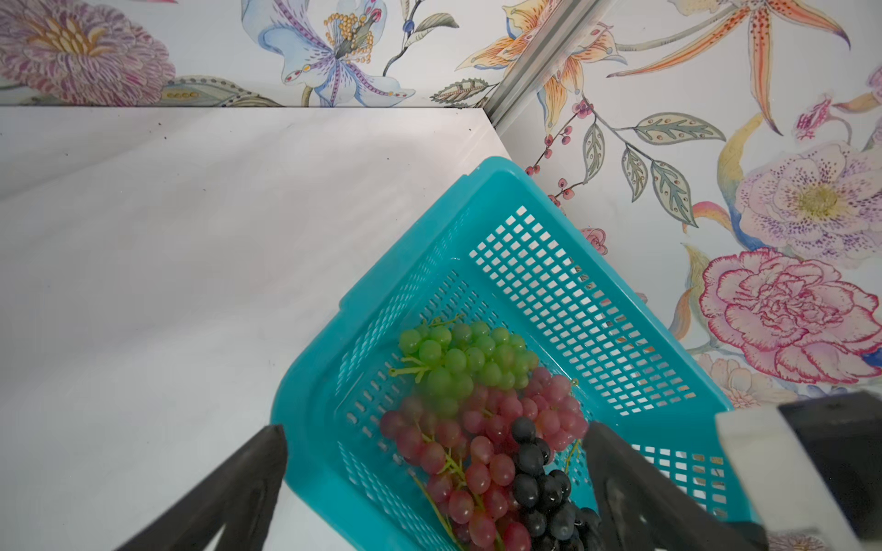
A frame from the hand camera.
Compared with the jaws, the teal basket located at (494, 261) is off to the right.
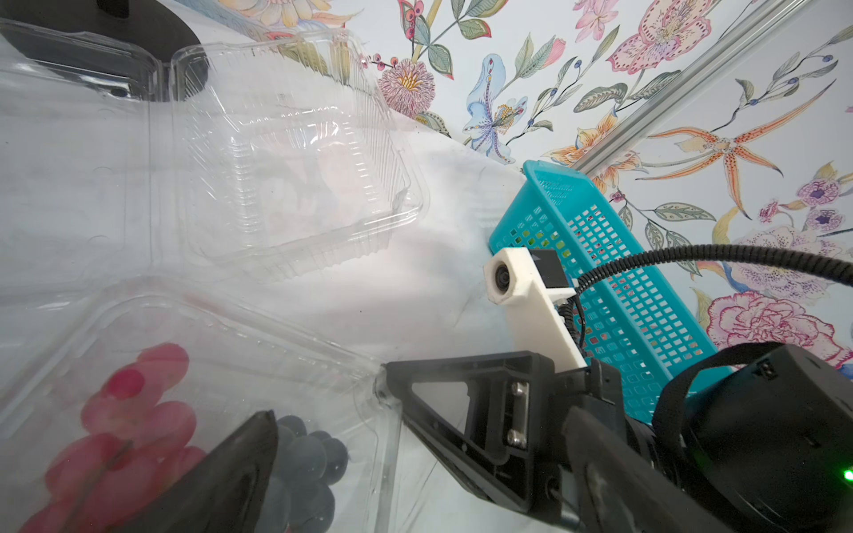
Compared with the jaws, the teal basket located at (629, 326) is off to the right.
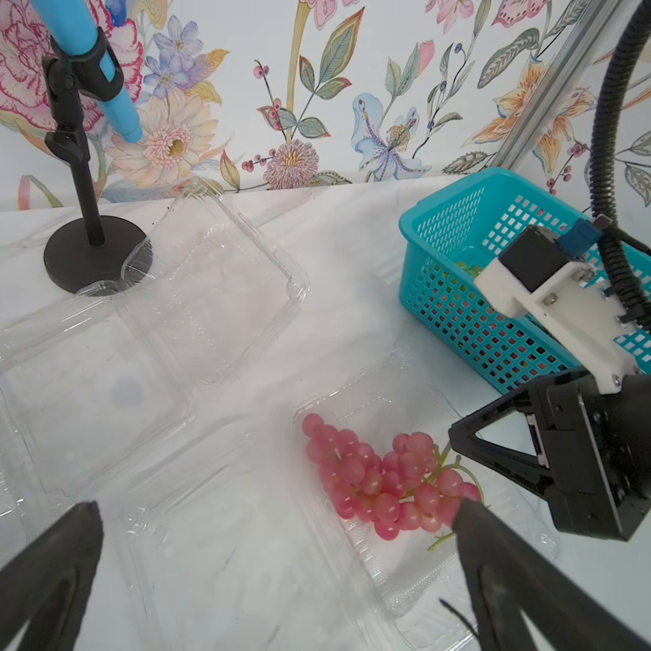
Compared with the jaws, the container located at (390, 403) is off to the right.
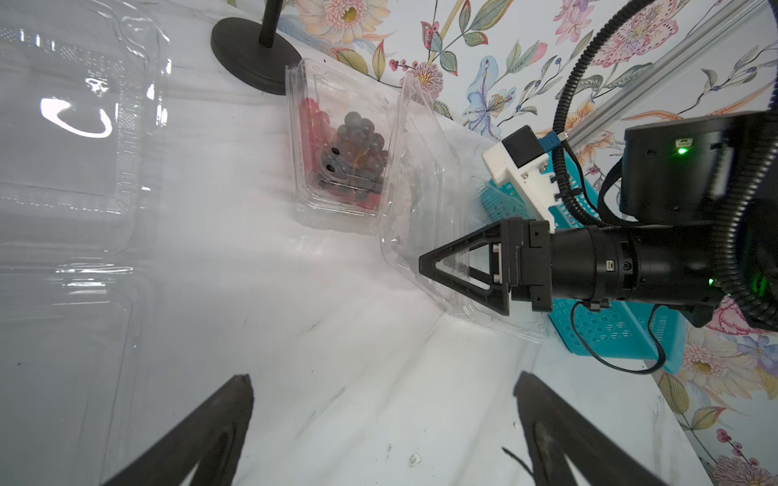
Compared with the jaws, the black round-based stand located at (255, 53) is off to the left.
